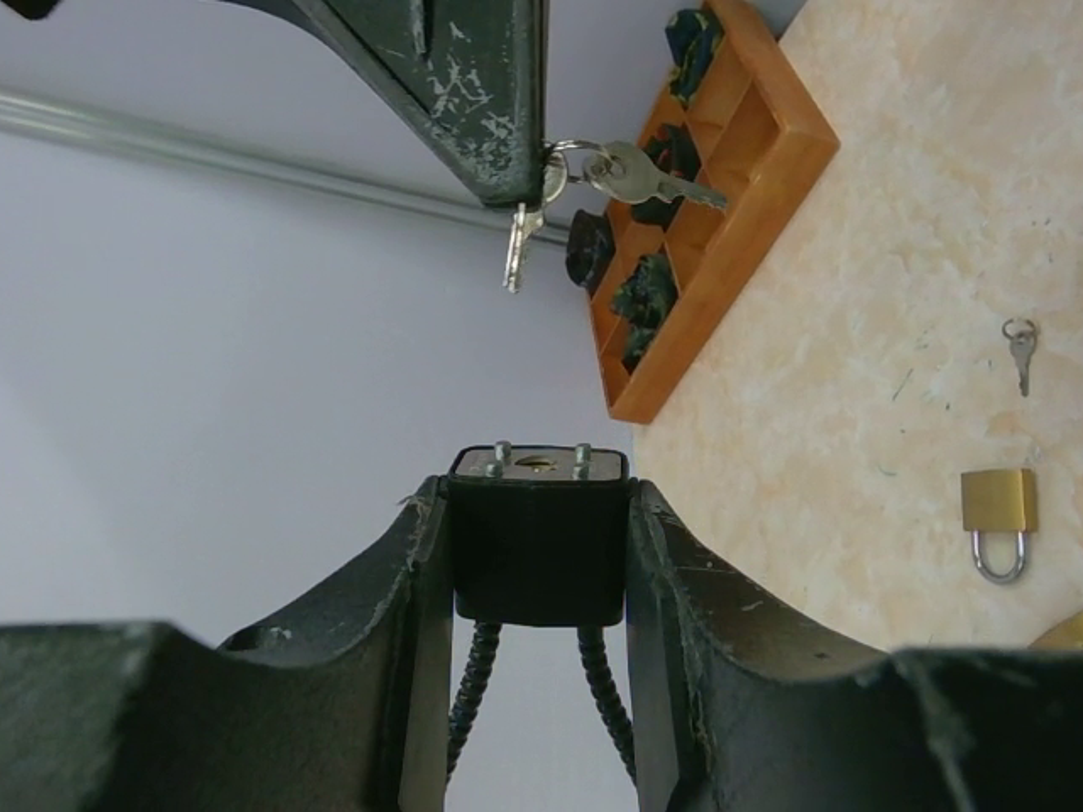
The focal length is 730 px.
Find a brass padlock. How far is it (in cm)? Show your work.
Pixel: (999, 491)
Opposite edges: (999, 469), (999, 582)
Size in the image = 582 - 469 = 113 px
Physical size ≈ 5.9 cm
Depth = focal length · physical size / size in the image = 730 · 5.9 / 113 = 38.1 cm
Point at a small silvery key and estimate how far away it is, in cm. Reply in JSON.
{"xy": [1019, 329], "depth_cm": 38.3}
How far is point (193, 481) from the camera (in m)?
0.685
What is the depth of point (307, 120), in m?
0.824
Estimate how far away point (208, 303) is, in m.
0.772
